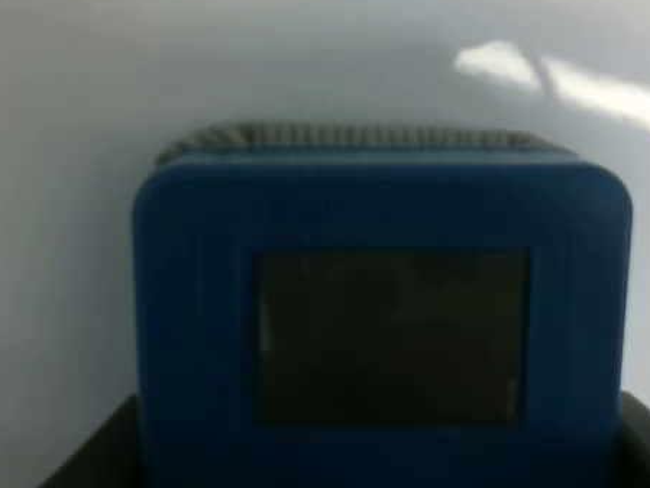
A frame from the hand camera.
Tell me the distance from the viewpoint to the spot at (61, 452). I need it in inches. 5.5
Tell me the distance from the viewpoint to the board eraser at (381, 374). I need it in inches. 3.9
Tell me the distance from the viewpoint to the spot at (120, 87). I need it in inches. 5.2
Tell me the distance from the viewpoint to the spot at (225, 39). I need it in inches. 5.2
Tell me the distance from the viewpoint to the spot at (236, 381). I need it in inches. 3.9
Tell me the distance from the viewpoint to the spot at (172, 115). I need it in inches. 5.2
